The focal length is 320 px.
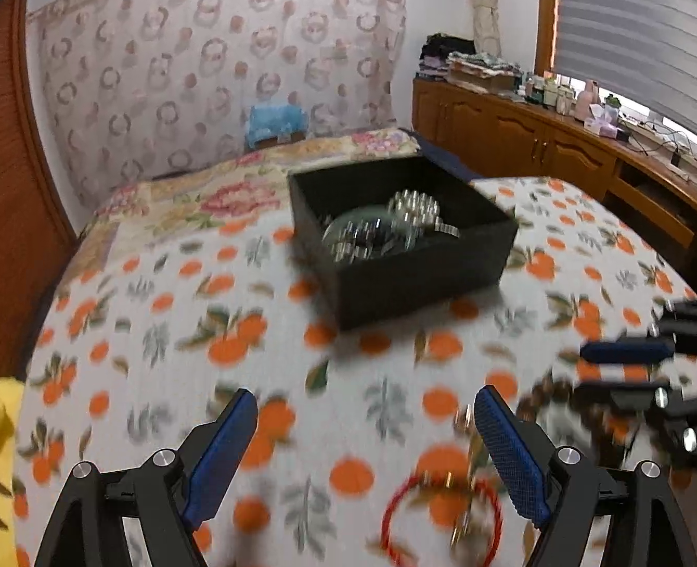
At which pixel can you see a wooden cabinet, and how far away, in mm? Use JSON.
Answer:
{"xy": [550, 135], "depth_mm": 1133}

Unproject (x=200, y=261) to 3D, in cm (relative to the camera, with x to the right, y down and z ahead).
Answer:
(-12.9, -2.1, 25.9)

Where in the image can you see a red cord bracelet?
(440, 530)

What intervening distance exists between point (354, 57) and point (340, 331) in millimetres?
2098

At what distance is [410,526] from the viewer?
0.11 m

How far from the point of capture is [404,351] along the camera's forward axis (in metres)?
0.19

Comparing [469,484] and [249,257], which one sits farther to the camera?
[249,257]

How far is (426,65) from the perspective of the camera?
179.8 centimetres

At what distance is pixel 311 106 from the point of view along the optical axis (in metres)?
1.83

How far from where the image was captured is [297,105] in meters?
1.80

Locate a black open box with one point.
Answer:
[404, 244]

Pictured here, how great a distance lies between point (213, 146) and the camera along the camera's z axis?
1757 mm

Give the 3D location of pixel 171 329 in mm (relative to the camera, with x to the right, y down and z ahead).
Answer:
(-128, 31, 205)

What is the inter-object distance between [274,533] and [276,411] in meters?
0.07

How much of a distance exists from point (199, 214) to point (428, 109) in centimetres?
172.0

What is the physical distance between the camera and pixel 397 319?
20.4cm

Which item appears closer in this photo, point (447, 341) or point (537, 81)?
point (447, 341)

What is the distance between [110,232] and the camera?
2.775 ft

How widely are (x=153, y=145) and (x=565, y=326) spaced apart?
2134mm

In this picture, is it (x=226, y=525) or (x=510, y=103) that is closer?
(x=226, y=525)

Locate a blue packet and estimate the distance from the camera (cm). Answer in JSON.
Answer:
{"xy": [276, 119], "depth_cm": 176.3}
